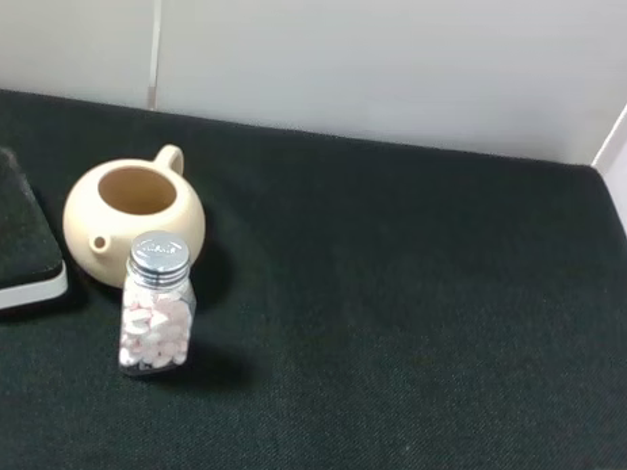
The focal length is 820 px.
1. Check whether the small bottle measures more than 7 cm from side to side.
no
2. What's the camera's distance to the small bottle? (Unit: cm) Digits only.
43.5
